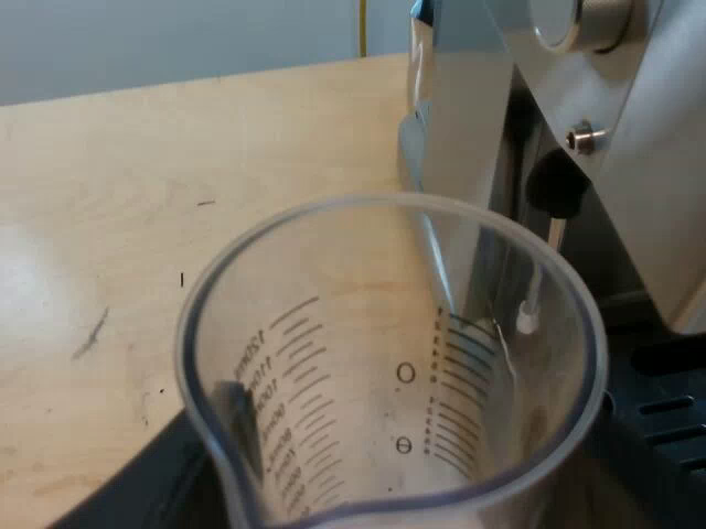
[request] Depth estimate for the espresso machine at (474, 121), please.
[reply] 12.4 inches
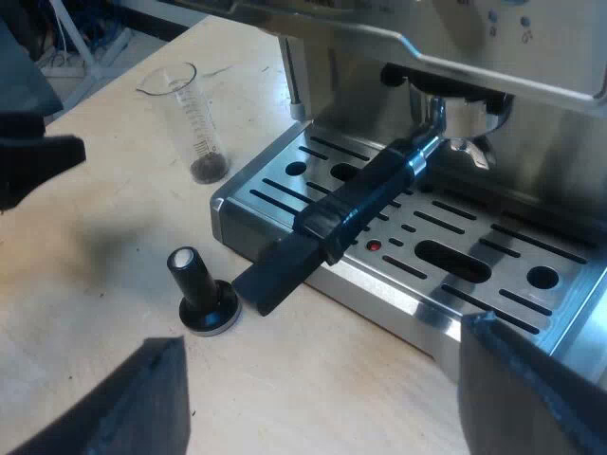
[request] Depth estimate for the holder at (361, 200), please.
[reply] 12.2 inches
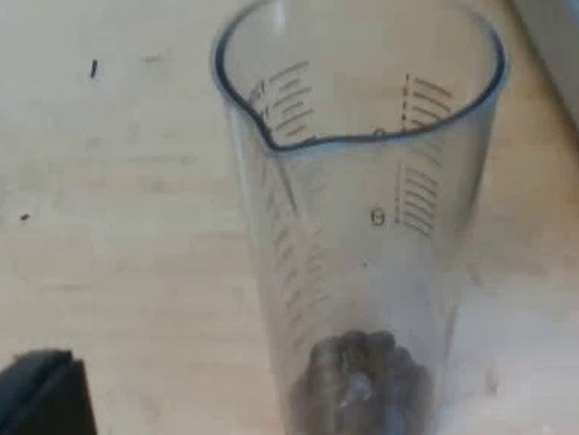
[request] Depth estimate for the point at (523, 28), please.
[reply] 14.6 inches
